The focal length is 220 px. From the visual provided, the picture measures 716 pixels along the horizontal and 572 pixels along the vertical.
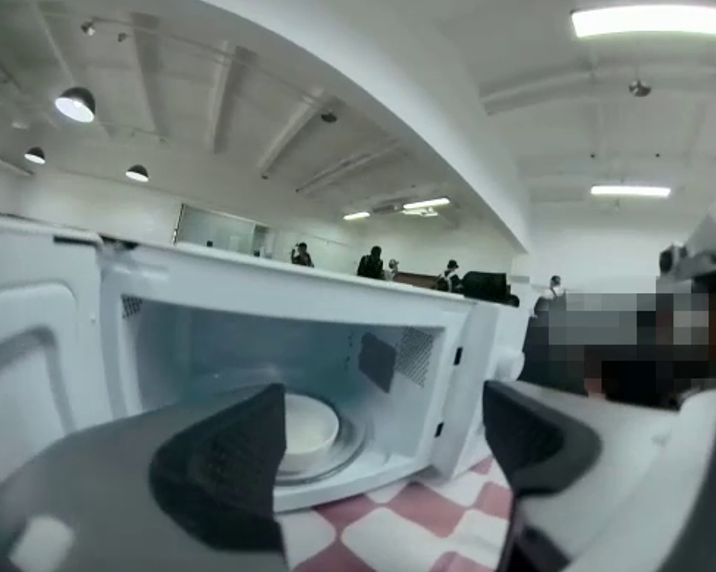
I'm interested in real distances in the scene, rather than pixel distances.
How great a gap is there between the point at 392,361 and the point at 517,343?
174mm

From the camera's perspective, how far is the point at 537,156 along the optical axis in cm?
262.8

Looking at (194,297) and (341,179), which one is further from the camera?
(341,179)

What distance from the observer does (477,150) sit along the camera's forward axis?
1992mm

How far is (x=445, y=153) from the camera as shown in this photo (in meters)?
1.621

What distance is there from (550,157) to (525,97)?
1.489m

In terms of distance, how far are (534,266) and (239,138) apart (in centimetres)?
696.0

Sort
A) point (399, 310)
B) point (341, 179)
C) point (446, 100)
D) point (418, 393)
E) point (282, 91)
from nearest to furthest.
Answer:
point (399, 310)
point (418, 393)
point (446, 100)
point (282, 91)
point (341, 179)

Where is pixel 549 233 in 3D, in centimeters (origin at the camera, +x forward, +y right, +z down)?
(354.9, 395.7, -106.0)

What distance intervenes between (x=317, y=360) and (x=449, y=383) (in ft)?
0.890

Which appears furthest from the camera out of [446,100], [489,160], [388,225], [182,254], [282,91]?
[388,225]

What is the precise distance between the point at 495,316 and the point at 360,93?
151.5 centimetres

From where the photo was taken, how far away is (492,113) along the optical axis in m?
1.993

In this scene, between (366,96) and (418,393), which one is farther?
(366,96)

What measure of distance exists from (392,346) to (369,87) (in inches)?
59.96

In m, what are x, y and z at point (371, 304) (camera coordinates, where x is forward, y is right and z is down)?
(0.186, 0.012, 0.016)

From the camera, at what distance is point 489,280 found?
1337 millimetres

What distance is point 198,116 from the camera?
3211 mm

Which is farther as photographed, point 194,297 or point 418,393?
point 418,393

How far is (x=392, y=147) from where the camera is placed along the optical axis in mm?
3348

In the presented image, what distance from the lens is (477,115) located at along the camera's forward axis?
193.2 centimetres

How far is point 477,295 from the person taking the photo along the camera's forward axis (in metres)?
1.396

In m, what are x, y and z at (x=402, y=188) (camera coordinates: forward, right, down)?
(4.911, 1.044, -2.339)
